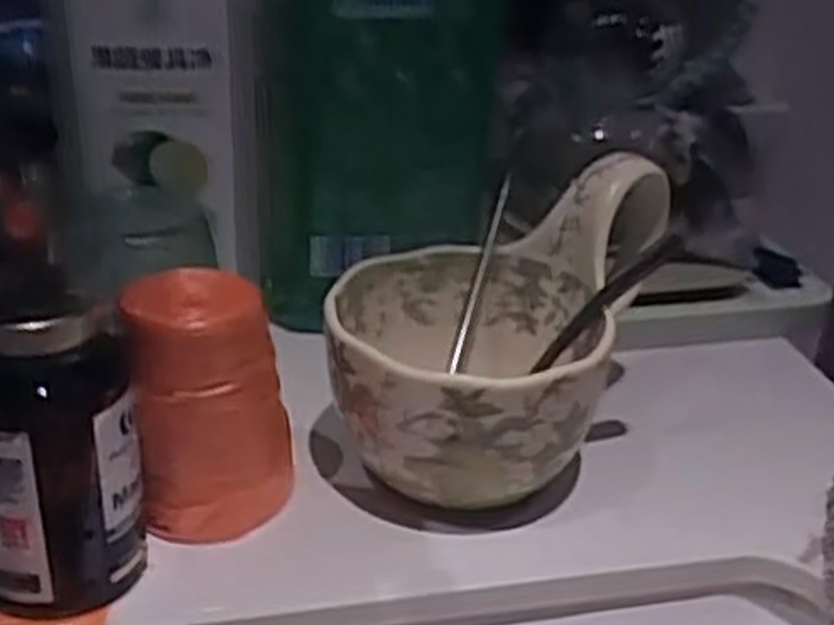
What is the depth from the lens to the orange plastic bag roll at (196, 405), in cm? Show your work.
Edge pixels: (193, 268), (228, 541)
True span parallel to the image plane ≈ 10.7 cm
Span in pixels = √((228 − 193)² + (541 − 268)²) = 275 px
Focal length ≈ 1090 px
Distance from the camera = focal length × true span / span in pixels = 1090 × 10.7 / 275 = 42.4 cm
